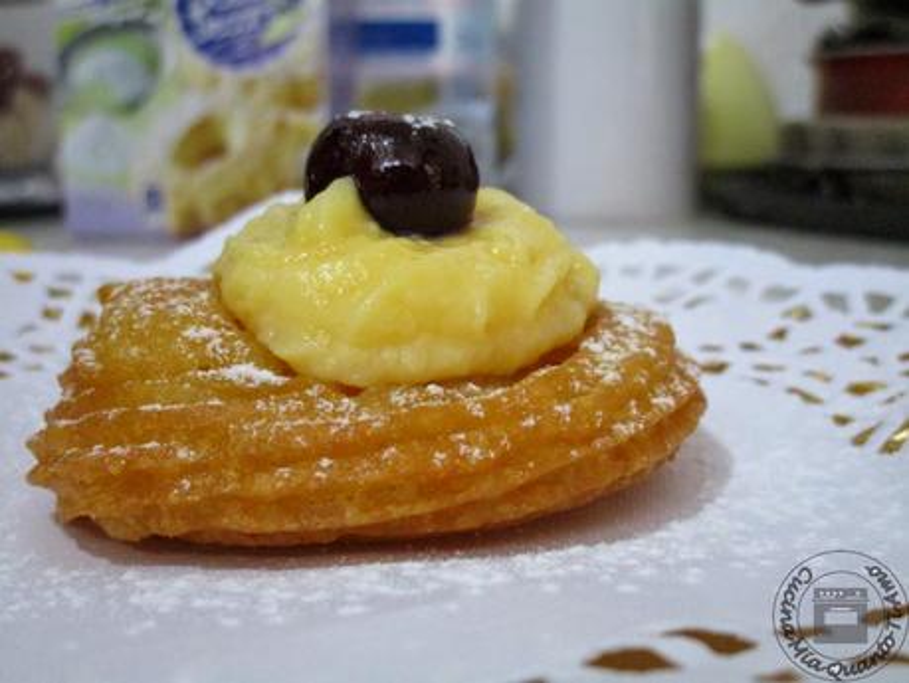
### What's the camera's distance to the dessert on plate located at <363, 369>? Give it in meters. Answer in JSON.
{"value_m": 0.216}

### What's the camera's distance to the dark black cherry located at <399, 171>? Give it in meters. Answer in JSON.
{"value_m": 0.222}

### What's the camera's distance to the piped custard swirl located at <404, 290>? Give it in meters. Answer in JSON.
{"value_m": 0.215}

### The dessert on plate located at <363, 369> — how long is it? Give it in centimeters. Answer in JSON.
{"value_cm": 7.4}

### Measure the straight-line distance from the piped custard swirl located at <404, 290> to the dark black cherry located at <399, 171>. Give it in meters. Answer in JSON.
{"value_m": 0.016}

